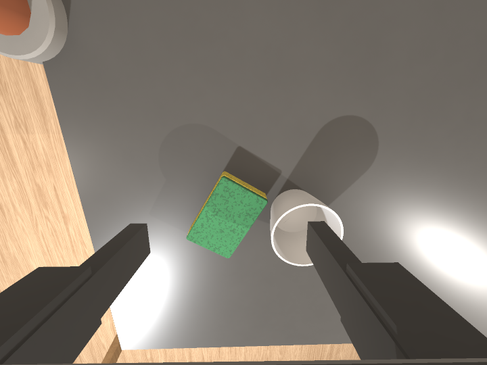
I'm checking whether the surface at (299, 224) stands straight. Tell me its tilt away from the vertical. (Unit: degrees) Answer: 90 deg
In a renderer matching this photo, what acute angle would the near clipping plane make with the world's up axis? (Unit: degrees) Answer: 70 deg
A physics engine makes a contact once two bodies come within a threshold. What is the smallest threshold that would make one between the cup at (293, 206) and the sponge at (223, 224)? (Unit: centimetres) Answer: 1.1 centimetres
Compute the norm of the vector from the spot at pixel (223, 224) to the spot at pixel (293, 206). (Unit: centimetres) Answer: 9.9 centimetres
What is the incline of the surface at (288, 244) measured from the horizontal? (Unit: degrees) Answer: 82 deg
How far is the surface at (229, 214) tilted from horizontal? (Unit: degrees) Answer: 0 deg
